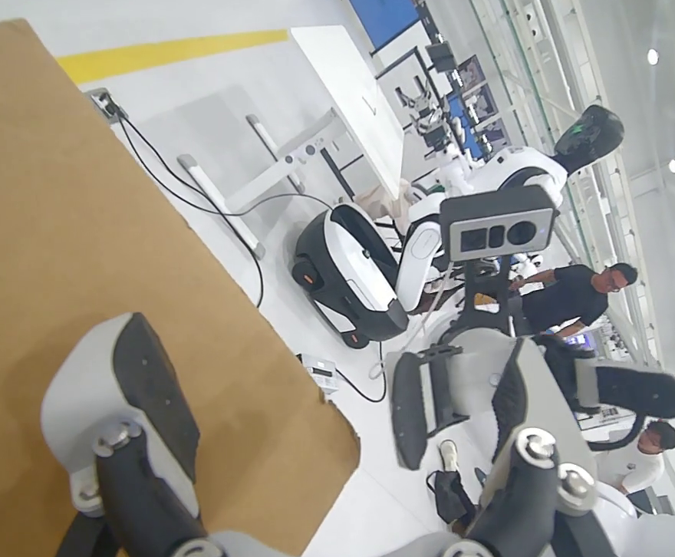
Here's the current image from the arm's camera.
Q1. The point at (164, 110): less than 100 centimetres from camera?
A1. No.

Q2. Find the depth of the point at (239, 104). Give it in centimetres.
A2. The depth is 216 centimetres.

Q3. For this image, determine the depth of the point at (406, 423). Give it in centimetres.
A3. The point at (406, 423) sits about 17 centimetres away.

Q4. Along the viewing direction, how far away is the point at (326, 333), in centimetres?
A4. The point at (326, 333) sits about 188 centimetres away.

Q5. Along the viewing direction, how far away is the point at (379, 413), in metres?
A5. That's 2.01 metres.

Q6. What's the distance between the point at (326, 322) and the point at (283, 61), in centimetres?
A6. I get 222 centimetres.

